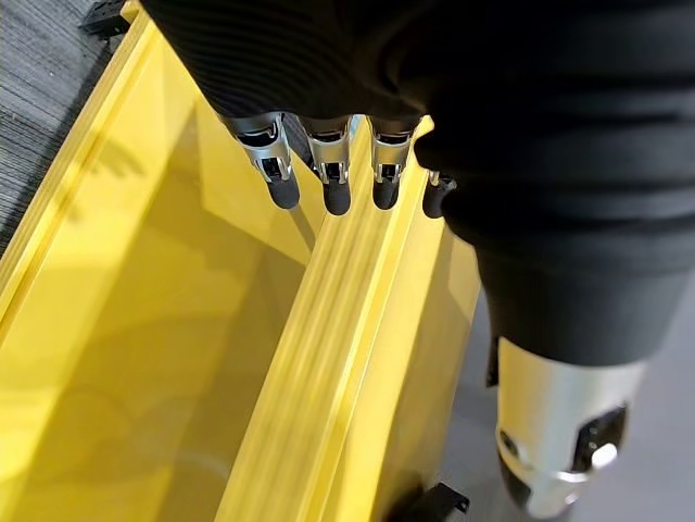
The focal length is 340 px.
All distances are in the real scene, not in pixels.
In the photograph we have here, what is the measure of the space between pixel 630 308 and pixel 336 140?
12.0cm

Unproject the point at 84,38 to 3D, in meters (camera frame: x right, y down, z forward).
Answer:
(-0.438, -0.391, 0.545)

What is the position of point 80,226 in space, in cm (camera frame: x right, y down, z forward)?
(-29.0, -5.7, 36.1)

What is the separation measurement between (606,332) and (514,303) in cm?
1.4

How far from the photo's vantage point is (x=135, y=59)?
1.287ft

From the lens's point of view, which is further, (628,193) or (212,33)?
(212,33)

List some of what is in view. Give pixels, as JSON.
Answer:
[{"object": "yellow shelf", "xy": [153, 325]}]

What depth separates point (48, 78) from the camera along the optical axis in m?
0.513

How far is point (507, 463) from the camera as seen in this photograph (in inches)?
3.22

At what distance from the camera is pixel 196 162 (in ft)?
1.561

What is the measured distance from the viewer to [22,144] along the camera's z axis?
0.493m

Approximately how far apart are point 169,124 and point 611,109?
1.710ft

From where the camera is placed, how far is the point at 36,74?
0.499 m

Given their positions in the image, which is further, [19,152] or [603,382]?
[19,152]

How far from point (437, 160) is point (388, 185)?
109mm

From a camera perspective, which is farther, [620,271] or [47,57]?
[47,57]

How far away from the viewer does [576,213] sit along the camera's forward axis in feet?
0.160

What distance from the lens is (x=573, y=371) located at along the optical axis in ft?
0.200
